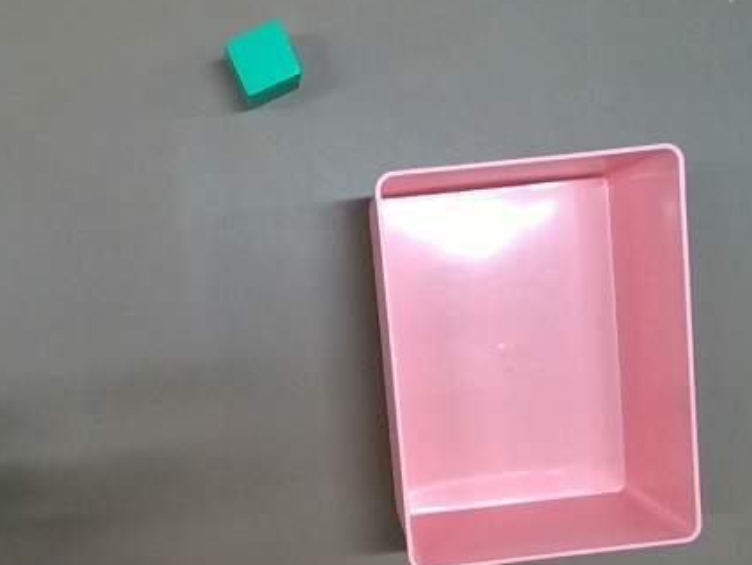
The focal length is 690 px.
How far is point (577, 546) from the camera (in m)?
0.572
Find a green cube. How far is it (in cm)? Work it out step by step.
Location: (262, 59)
Opposite edges: (249, 30), (278, 95)
Apparent size = sqrt((278 - 249)^2 + (95 - 30)^2) = 71 px
Actual size: about 5.6 cm
Depth = focal length * actual size / apparent size = 690 * 5.6 / 71 = 54.4 cm
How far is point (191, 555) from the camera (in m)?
0.656
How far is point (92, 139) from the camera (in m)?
0.614
